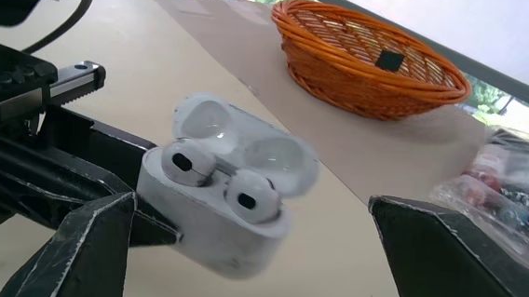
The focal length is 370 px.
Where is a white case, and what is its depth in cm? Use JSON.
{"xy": [213, 226], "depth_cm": 11.3}
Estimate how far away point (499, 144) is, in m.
0.398
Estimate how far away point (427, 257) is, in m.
0.077
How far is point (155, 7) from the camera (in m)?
0.563
